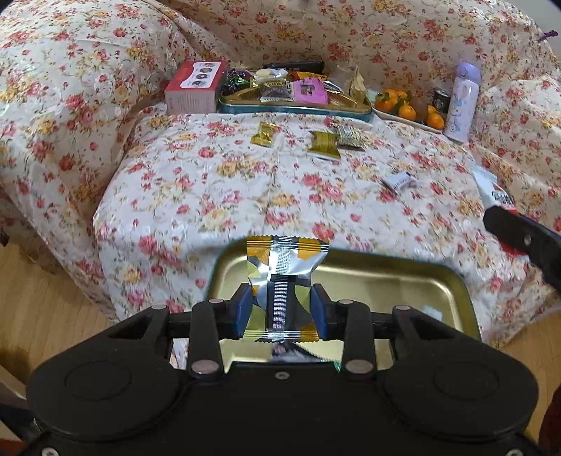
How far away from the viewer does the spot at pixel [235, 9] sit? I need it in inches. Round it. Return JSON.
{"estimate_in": 16}

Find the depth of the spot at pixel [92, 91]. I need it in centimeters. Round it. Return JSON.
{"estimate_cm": 27}

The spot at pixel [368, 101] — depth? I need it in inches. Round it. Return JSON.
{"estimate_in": 19}

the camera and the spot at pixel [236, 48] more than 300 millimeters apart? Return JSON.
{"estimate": true}

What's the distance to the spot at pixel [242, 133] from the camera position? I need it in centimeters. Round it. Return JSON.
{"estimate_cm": 42}

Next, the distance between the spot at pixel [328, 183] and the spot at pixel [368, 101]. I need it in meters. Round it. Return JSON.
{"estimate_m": 0.26}

